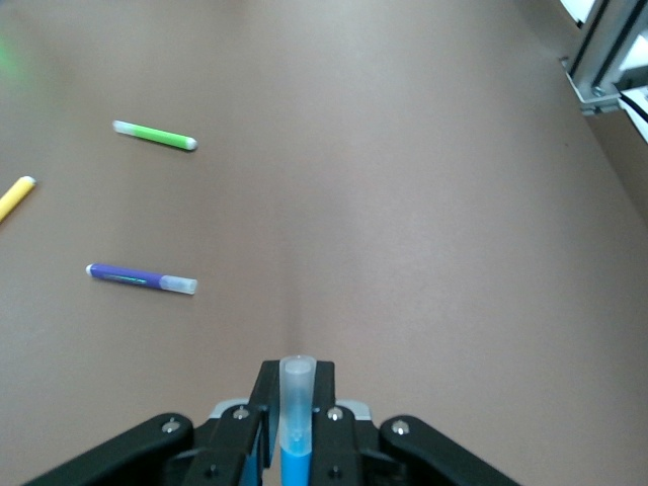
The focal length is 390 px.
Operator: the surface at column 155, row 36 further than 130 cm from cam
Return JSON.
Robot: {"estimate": false}
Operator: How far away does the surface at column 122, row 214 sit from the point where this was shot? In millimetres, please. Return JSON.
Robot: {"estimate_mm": 472}
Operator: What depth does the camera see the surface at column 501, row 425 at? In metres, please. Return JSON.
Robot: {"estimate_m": 0.310}
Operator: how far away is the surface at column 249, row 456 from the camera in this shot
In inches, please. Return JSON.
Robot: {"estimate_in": 4.0}
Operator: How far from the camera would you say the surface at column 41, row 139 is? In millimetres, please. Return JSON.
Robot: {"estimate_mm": 558}
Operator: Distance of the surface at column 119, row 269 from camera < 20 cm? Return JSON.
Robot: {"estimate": false}
